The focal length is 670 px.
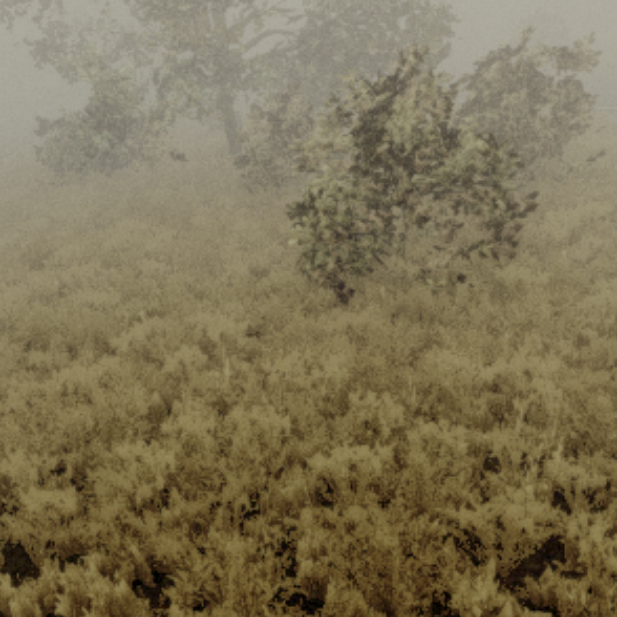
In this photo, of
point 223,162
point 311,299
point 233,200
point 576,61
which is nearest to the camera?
point 311,299

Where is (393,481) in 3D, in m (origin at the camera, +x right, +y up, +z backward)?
(0.61, -1.34, -5.54)

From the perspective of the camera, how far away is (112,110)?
17.3 m

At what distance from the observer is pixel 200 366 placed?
7907 millimetres

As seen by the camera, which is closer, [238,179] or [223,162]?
[238,179]

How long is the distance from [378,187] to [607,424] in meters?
4.53

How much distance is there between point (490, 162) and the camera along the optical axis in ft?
31.0

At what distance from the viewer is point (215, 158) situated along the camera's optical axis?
2354 centimetres

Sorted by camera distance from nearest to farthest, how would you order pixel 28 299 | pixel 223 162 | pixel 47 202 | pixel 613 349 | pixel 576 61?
1. pixel 613 349
2. pixel 28 299
3. pixel 576 61
4. pixel 47 202
5. pixel 223 162

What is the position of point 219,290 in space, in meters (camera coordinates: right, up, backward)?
(-1.44, 0.29, -10.45)

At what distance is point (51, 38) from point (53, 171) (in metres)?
4.68

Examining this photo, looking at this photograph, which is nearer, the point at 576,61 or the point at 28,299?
the point at 28,299

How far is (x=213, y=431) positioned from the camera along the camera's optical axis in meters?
6.28

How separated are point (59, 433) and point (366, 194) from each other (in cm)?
564

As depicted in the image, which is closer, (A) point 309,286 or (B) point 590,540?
(B) point 590,540

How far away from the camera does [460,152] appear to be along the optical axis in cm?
963

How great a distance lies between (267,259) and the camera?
39.8 feet

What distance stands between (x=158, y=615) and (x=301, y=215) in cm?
709

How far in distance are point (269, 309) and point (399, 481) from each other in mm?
4110

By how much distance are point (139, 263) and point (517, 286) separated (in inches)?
233

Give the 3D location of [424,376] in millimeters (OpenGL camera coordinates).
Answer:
(1053, -646, -6864)

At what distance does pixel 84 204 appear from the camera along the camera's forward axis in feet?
60.8

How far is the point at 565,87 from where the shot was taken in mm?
15948
